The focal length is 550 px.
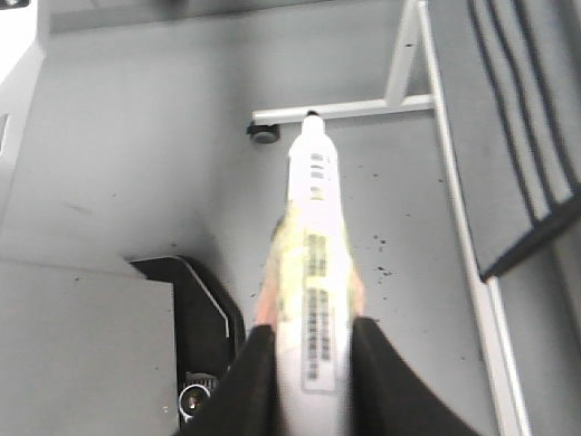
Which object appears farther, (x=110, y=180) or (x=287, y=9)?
(x=287, y=9)

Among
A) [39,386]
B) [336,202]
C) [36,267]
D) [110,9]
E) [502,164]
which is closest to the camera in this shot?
[336,202]

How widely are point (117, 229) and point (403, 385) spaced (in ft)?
3.566

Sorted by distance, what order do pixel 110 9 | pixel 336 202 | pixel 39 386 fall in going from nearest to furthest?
pixel 336 202
pixel 39 386
pixel 110 9

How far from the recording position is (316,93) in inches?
46.96

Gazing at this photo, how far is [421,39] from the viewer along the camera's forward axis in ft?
3.060

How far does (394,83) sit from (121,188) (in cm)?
58.8

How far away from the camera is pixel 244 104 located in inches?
47.02

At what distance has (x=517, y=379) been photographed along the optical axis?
0.574 metres

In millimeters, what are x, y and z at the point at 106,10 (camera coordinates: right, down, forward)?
(-393, -445, 1200)

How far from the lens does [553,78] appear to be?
1.301 feet

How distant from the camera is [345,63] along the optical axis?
121.2 cm

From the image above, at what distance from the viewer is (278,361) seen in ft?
0.333

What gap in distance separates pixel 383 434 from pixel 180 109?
1.178 m

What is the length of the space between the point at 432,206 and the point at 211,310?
0.482 metres

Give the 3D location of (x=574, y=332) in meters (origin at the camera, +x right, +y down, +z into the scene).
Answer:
(0.524, 0.211, 0.995)

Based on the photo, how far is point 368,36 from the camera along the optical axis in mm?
1230

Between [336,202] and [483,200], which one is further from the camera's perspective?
[483,200]

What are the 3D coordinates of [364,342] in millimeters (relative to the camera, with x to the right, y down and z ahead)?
(14, 23, 102)

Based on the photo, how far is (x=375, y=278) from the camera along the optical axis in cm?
105.4

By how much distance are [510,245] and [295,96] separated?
2.515ft

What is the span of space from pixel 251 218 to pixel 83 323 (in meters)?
0.495
